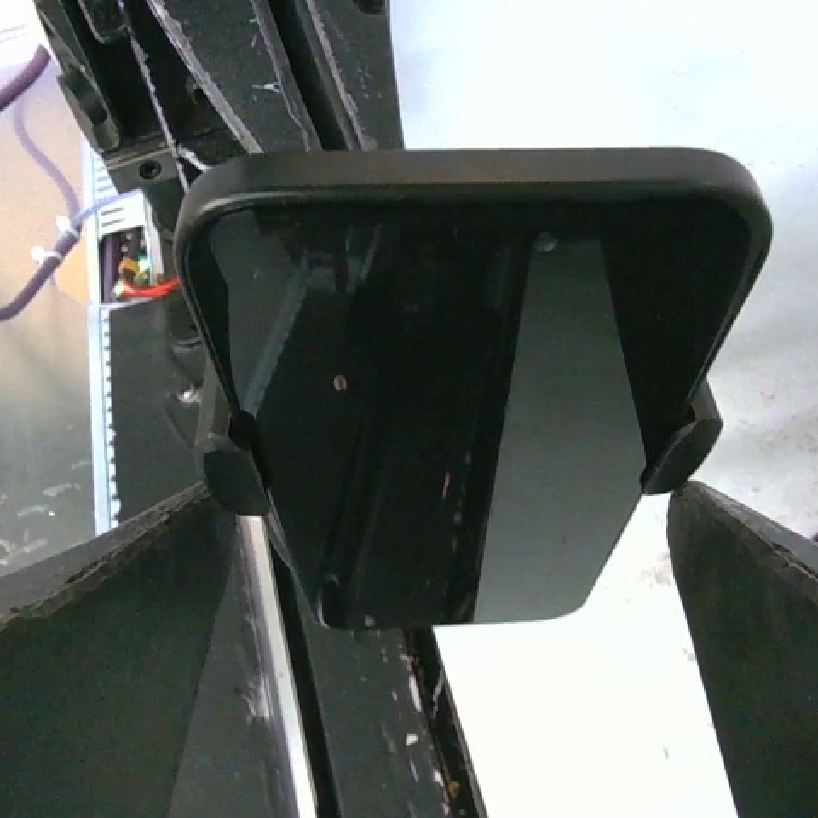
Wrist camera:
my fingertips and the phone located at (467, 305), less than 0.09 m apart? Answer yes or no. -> yes
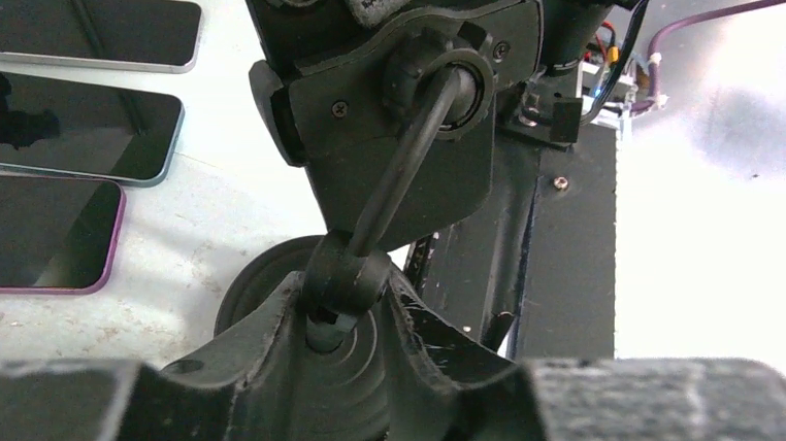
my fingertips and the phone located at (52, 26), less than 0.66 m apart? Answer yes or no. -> yes
